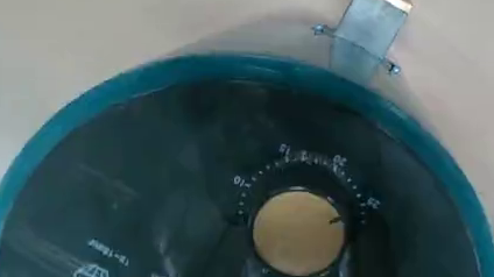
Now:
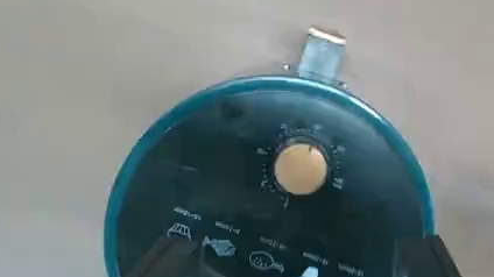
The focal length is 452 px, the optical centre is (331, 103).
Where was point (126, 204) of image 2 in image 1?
[16, 219]
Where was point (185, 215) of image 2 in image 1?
[105, 255]
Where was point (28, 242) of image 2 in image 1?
out of view
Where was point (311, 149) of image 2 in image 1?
[323, 202]
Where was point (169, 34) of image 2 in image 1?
out of view
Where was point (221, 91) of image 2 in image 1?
[190, 69]
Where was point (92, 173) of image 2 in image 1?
hidden
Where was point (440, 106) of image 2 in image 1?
out of view
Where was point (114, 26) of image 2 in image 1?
out of view
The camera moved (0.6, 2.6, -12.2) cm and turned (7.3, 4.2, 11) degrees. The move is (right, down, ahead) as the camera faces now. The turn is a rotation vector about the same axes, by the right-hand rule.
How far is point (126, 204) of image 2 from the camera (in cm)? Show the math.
Same point in image 1: (16, 219)
Lens distortion: small
Corrected for the turn = (16, 219) rotated by (-7.3, -4.2, -11) degrees = (-17, 360)
Parallax in y = 360 - 204 = 156 px
Pixels from centre = 360 - 103 = 257 px
Depth = (focal length * move down - pixels from centre * move ahead) / parallax = (452 * 2.6 - 257 * (-12.2)) / 156 = (1175.2 - (-3135.4)) / 156 = 4310.6 / 156 = 27.6 cm
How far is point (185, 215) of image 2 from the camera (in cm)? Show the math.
Same point in image 1: (105, 255)
Lens distortion: small
Corrected for the turn = (105, 255) rotated by (-7.3, -4.2, -11) degrees = (90, 379)
Parallax in y = 379 - 215 = 164 px
Pixels from centre = 379 - 103 = 276 px
Depth = (focal length * move down - pixels from centre * move ahead) / parallax = (452 * 2.6 - 276 * (-12.2)) / 164 = (1175.2 - (-3367.2)) / 164 = 4542.4 / 164 = 27.7 cm
